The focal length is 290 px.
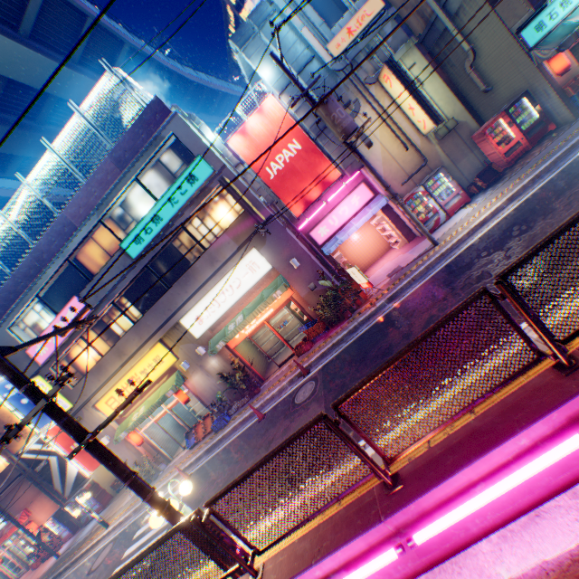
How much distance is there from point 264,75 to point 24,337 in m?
18.4

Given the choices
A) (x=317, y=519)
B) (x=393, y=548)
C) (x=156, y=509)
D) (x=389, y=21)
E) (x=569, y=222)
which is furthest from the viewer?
(x=389, y=21)

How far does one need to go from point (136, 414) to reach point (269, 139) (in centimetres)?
1592

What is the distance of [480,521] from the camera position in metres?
3.39

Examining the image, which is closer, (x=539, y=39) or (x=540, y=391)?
(x=540, y=391)

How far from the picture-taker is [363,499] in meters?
3.90

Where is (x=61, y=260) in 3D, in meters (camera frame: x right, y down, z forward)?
(-11.27, -1.46, 14.34)

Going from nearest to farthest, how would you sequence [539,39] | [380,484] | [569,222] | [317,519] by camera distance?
[569,222]
[380,484]
[317,519]
[539,39]

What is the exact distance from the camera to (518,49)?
11297 mm

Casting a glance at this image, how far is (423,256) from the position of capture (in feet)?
40.1

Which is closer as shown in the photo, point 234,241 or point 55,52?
point 234,241

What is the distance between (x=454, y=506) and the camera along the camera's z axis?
3375 mm

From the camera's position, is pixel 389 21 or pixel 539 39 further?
pixel 389 21

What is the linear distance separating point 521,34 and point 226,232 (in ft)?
45.7

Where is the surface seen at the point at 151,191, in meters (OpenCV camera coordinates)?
(-6.64, -4.73, 13.94)

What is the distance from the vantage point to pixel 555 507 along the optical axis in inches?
120

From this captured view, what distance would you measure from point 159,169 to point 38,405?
12008mm

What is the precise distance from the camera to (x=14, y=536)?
81.3 feet

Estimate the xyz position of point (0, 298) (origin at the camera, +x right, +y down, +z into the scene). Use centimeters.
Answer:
(-1496, 44, 1498)

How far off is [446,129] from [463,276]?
8.26m

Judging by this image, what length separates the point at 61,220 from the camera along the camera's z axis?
1389cm

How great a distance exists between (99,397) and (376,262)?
56.8ft

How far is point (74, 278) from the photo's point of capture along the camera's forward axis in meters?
15.2
